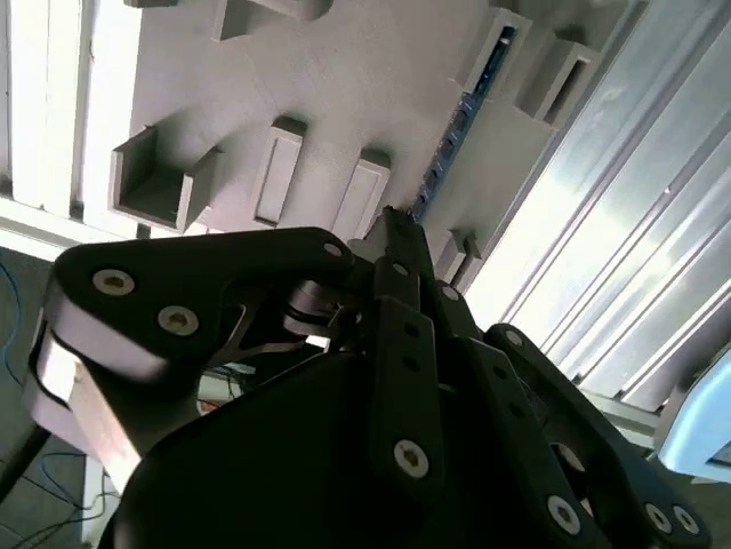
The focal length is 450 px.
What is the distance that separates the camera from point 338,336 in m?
0.114

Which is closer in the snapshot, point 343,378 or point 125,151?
point 343,378

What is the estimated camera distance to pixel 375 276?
11.8 centimetres

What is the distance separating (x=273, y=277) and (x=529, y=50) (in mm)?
182

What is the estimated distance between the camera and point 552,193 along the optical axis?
0.257m

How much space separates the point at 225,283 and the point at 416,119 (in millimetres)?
170

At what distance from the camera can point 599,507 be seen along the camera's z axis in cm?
8.9

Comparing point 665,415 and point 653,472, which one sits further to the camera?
point 665,415

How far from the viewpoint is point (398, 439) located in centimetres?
6.8

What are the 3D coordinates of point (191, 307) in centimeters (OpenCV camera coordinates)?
(-3.0, 0.6, 7.9)

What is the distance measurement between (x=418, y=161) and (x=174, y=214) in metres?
0.129

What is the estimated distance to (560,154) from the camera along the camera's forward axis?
0.804 feet

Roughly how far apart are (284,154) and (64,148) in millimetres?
127

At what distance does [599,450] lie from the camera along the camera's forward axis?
95 mm

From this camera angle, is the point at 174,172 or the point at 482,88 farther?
the point at 174,172

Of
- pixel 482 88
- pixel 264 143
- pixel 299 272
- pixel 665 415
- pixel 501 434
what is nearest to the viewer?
pixel 501 434

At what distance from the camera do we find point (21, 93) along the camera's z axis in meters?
0.232

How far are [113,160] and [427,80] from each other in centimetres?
15.2

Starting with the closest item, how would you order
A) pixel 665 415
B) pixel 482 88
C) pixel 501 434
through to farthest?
pixel 501 434 < pixel 482 88 < pixel 665 415

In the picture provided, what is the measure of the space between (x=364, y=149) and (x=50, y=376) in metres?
0.186

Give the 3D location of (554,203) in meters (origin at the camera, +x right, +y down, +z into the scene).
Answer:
(0.110, -0.039, 0.260)

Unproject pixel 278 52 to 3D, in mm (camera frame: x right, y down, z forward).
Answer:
(-41, -103, 213)

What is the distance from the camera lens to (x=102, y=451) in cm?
7.3
